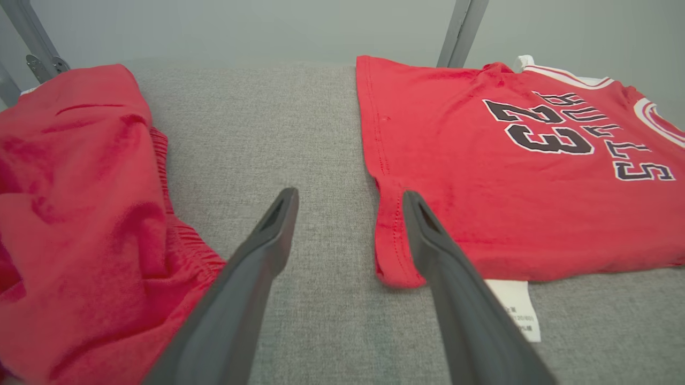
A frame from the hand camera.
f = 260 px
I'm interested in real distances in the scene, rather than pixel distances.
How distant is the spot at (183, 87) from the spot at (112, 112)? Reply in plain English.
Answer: My estimate is 143 millimetres.
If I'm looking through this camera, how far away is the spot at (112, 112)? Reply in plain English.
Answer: It's 143 millimetres away.
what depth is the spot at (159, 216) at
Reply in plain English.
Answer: Looks like 114 millimetres.
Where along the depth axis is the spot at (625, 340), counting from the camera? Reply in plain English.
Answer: Somewhere near 130 millimetres.
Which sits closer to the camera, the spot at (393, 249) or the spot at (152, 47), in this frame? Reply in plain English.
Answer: That would be the spot at (393, 249).
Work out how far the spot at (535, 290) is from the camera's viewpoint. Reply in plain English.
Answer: I'd estimate 144 millimetres.
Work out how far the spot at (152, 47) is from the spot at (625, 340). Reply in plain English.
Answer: Close to 866 millimetres.
